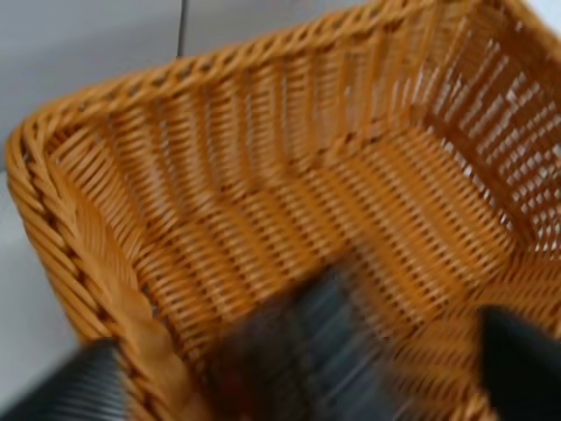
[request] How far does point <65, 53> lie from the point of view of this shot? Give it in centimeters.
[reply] Approximately 31.4 cm.
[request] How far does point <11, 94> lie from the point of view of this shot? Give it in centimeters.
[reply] Approximately 31.5 cm.
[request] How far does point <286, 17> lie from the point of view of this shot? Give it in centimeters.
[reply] Approximately 39.3 cm.
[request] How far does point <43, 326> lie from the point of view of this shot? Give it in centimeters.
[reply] Approximately 28.5 cm.
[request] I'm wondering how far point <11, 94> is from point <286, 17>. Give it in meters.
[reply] Approximately 0.194 m.
